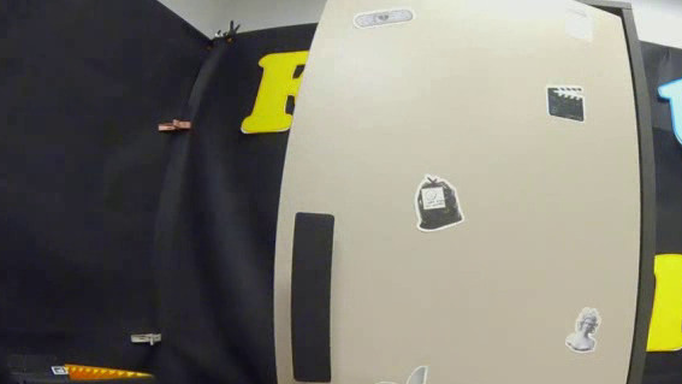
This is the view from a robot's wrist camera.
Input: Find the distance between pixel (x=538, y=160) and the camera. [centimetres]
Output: 28.0 centimetres
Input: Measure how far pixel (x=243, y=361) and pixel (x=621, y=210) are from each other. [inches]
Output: 36.3 inches
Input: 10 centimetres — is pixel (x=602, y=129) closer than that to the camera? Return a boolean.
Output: false
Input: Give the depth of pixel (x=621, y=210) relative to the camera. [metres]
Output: 0.270 metres
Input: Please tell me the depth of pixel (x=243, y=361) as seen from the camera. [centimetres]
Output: 88.0 centimetres
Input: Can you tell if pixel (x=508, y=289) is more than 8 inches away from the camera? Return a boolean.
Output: true
